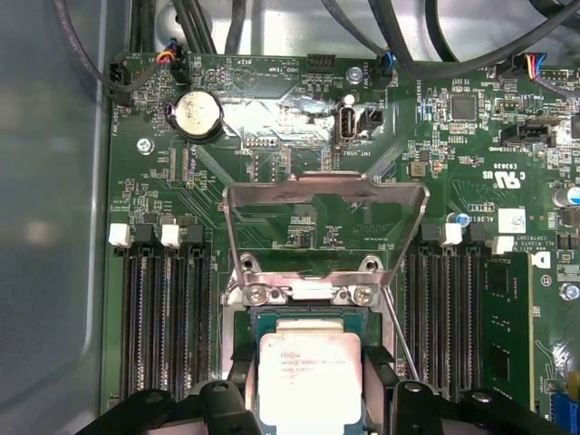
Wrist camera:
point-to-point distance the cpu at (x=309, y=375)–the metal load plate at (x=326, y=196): 7.7 cm
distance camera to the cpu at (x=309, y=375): 14.7 cm
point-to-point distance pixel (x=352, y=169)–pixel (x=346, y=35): 7.3 cm
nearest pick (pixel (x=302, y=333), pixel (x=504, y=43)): pixel (x=302, y=333)
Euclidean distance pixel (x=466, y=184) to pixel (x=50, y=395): 19.0 cm
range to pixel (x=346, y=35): 18.2 cm
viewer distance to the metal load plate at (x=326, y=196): 16.4 cm
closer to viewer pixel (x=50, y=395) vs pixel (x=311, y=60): pixel (x=50, y=395)
